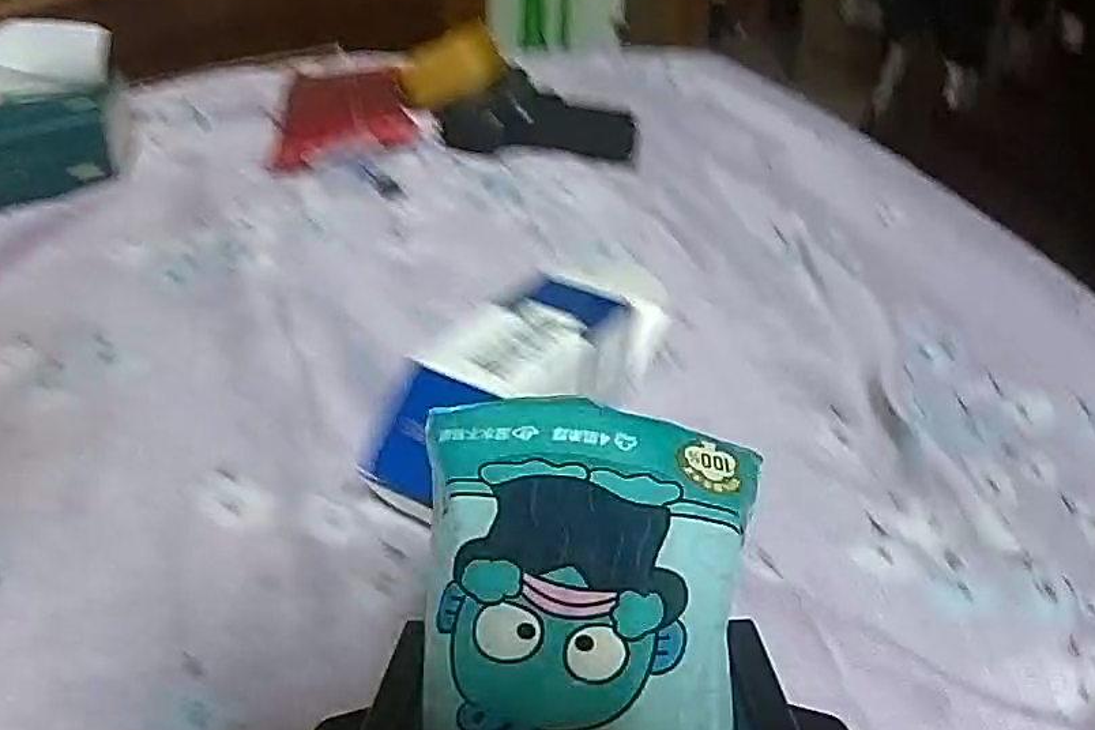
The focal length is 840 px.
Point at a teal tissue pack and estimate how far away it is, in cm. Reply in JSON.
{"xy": [583, 564], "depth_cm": 10.8}
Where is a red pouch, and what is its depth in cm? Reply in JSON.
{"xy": [356, 109], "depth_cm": 47.0}
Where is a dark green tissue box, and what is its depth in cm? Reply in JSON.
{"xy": [45, 146], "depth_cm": 37.9}
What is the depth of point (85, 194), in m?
0.399
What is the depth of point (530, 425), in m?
0.123
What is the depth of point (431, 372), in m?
0.224
